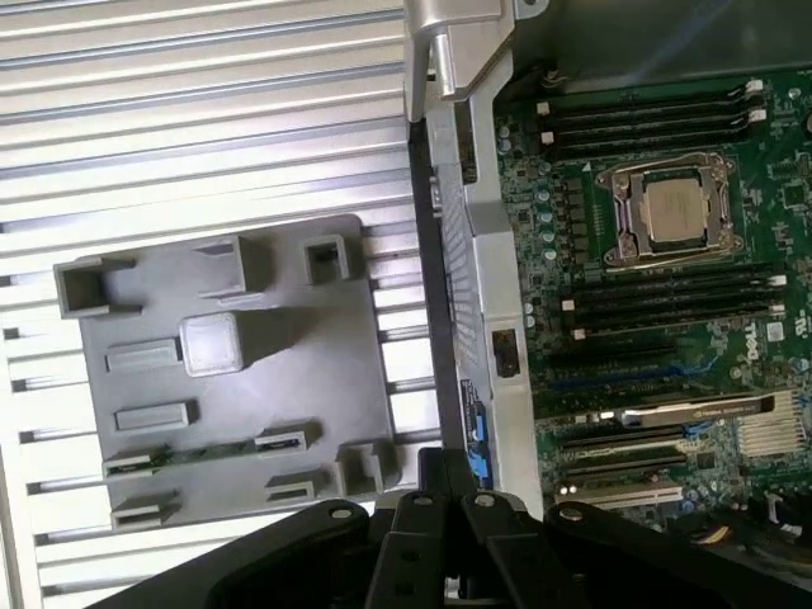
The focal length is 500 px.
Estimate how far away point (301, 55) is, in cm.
37.5
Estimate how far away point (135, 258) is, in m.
0.369
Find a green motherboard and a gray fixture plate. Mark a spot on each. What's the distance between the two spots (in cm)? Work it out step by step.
Green motherboard: pixel (657, 202), depth: about 34.8 cm
Gray fixture plate: pixel (320, 381), depth: about 37.2 cm
Difference in the image plane: about 27.3 cm
Depth difference = 37.2 - 34.8 = 2.4 cm
Total distance = sqrt(difference in the image plane^2 + depth difference^2) = sqrt(27.3^2 + 2.4^2) = 27.4 cm
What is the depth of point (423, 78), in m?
0.258
